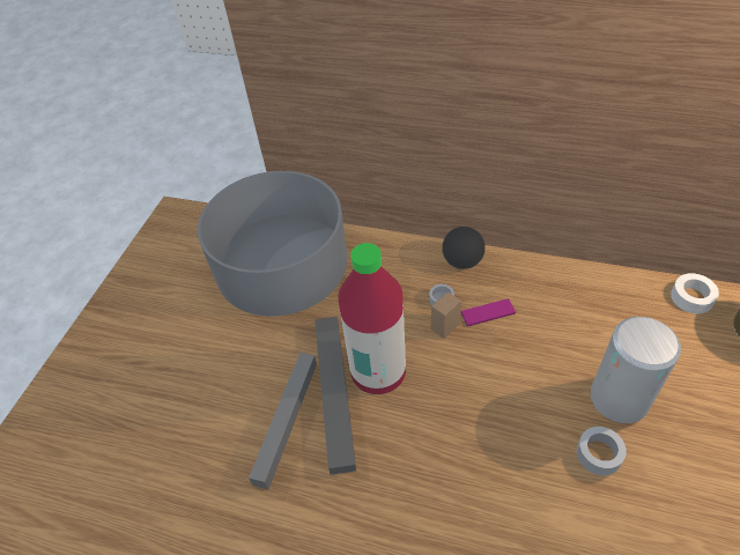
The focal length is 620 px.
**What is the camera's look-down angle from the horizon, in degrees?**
Roughly 49°.

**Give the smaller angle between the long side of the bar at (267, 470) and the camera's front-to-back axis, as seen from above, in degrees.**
Roughly 20°.

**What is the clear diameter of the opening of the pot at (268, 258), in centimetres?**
Roughly 18.6 centimeters.

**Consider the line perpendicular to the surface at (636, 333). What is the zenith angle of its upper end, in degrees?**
Roughly 0°.

